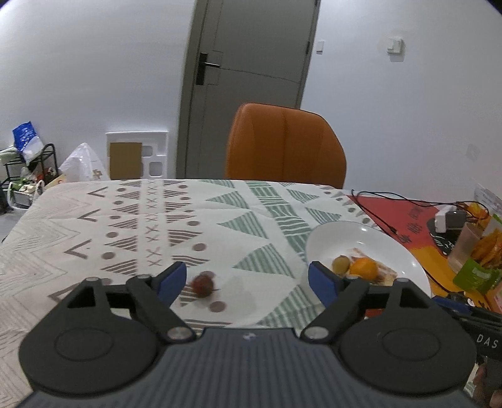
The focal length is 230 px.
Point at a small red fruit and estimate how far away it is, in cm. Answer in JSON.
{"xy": [202, 285], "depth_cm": 24.0}
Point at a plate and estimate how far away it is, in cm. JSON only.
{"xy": [408, 260], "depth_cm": 30.8}
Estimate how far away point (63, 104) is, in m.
1.141
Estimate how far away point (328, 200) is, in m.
0.505
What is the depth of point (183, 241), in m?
0.311
